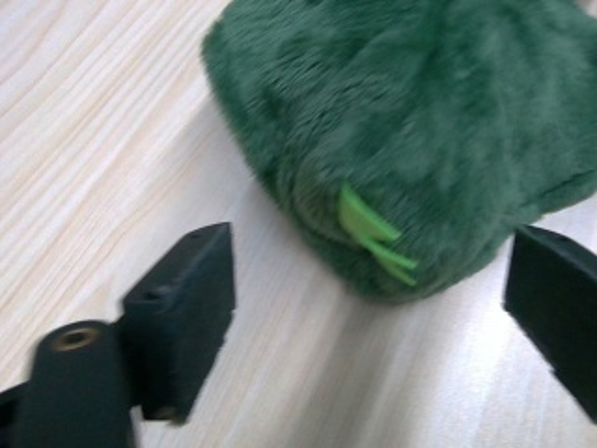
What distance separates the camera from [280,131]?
5.15 inches

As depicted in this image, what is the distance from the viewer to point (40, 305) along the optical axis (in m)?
0.169

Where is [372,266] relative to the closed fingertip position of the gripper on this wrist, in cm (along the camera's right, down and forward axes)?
(0.5, 0.7, 2.5)

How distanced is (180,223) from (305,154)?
80mm

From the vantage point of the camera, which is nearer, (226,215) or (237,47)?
(237,47)

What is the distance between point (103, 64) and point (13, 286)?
11.5cm

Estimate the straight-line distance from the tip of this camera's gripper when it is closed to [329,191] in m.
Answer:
0.021

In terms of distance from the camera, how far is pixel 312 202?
124 mm

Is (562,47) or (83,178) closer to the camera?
(562,47)

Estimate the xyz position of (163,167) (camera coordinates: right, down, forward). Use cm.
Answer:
(-6.0, -2.6, 18.9)

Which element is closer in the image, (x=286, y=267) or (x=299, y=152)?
(x=299, y=152)

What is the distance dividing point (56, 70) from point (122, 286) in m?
0.123

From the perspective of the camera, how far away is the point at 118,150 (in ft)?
0.637

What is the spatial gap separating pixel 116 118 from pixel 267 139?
0.337ft

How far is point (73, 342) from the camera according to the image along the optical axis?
0.069 meters

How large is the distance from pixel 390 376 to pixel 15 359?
141 mm

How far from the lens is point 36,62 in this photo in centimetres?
21.8

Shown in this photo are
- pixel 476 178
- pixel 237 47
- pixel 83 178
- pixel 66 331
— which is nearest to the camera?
pixel 66 331

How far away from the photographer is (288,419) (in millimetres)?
146

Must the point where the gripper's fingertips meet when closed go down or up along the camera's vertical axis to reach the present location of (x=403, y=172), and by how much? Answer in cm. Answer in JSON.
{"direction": "up", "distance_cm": 2.2}

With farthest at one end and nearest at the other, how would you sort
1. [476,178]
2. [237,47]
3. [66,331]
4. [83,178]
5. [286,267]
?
[83,178] > [286,267] > [237,47] > [476,178] > [66,331]

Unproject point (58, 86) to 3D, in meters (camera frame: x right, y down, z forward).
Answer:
(-0.118, -0.068, 0.211)

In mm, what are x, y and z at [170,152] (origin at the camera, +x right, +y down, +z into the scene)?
(-58, -33, 192)

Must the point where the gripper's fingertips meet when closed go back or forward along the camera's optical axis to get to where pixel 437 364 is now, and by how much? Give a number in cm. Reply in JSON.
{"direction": "forward", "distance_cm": 3.6}

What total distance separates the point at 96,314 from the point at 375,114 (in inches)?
5.18

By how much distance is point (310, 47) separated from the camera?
0.420 feet

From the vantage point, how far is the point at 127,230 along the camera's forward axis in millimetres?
178
